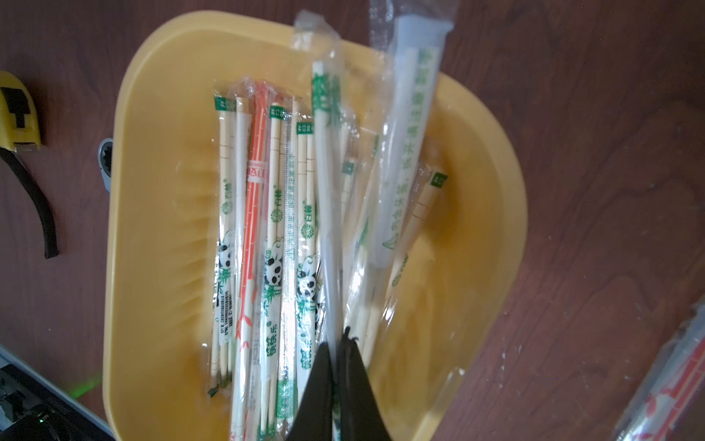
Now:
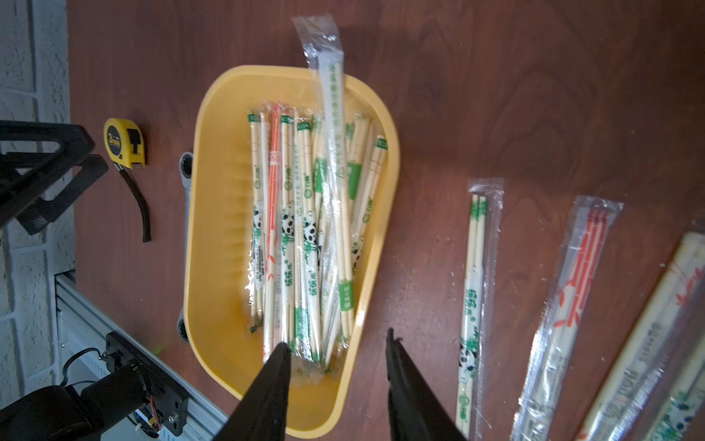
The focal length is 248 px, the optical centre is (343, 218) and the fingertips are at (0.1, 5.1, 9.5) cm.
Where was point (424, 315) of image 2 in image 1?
[456, 399]
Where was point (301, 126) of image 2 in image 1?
[303, 128]
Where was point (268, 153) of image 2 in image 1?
[247, 162]
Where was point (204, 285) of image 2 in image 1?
[137, 344]
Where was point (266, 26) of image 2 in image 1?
out of view
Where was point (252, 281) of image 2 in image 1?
[215, 335]
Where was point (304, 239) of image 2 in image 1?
[297, 293]
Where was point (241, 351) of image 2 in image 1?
[196, 425]
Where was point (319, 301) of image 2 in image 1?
[313, 375]
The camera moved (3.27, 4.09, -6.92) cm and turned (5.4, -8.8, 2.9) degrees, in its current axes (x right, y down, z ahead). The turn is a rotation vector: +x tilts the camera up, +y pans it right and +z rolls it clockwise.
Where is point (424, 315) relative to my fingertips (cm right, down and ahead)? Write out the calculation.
Match in image 1: (456, 399)
Lens distortion: small
With the camera's turn undone = (456, 399) rotated by (-5.4, 8.8, -2.9) degrees = (530, 450)
Shift in y = 450 - 315 = 135 px
Pixels from centre = 450 - 218 = 232 px
Depth = (focal length * move down - pixels from centre * move ahead) / shift = (248 * 4.09 - 232 * (-6.92)) / 135 = (1014.32 - (-1605.44)) / 135 = 2619.76 / 135 = 19.4 cm
Right of the camera ~ 6.4 cm
Down from the camera ~ 7.1 cm
From the fingertips = (right, down, depth) - fingertips = (6.4, 7.1, 19.4) - (0.1, 5.1, 9.5) = (6.3, 2.0, 9.9) cm
If I closed now, would that point be between the fingertips? no
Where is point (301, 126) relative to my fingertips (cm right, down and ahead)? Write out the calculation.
Match in image 1: (303, 128)
Lens distortion: small
With the camera's turn undone = (303, 128) rotated by (-5.4, 8.8, -2.9) degrees = (338, 156)
Shift in x = 338 - 301 = 37 px
Pixels from centre = 338 - 343 = -5 px
Depth = (focal length * move right - pixels from centre * move ahead) / shift = (248 * 3.27 - (-5) * (-6.92)) / 37 = (810.96 - 34.6) / 37 = 776.36 / 37 = 21.0 cm
Right of the camera ~ -3.6 cm
Down from the camera ~ -7.3 cm
From the fingertips = (right, down, depth) - fingertips = (-3.6, -7.3, 21.0) - (0.1, 5.1, 9.5) = (-3.7, -12.4, 11.5) cm
If I closed now, would that point be between the fingertips? no
